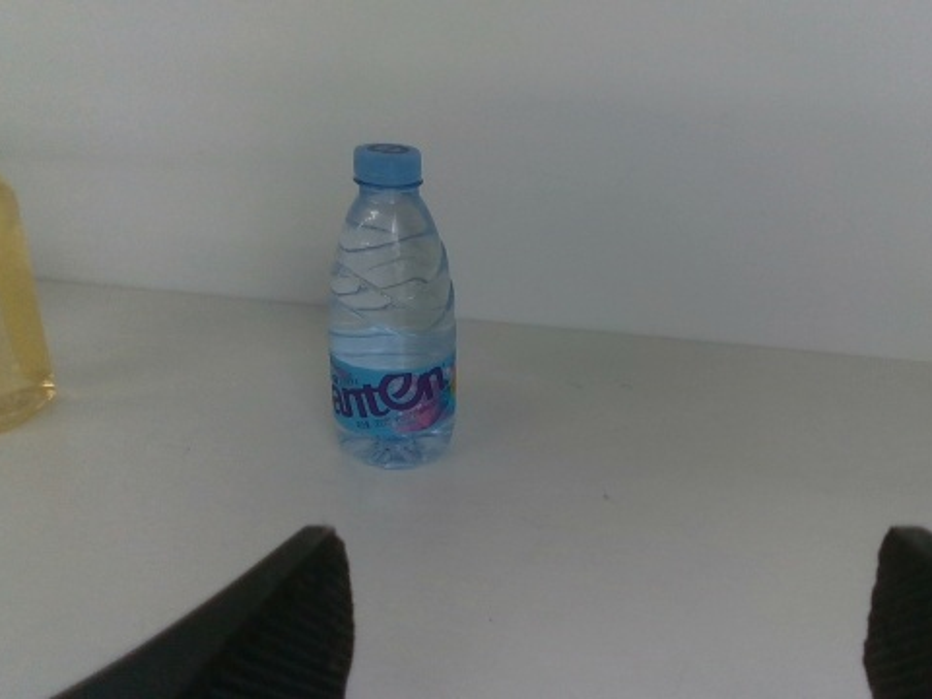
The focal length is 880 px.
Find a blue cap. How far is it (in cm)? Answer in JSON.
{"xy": [387, 162], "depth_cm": 42.8}
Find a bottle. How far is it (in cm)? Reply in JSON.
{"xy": [391, 299], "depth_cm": 44.3}
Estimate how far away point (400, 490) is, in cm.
46.3
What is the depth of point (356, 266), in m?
0.441
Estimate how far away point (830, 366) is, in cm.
64.5
